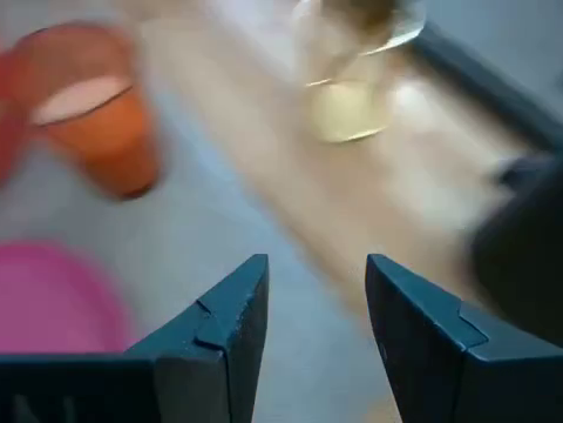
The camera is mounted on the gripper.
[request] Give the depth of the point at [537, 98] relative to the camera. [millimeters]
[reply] 368 millimeters
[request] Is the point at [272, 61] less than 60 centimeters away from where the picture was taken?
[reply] Yes
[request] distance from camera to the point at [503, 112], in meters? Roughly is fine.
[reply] 0.35 meters
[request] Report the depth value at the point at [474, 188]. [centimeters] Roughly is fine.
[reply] 32 centimeters
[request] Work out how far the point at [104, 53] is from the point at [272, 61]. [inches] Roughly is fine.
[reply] 7 inches
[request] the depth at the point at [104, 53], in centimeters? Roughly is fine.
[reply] 27 centimeters
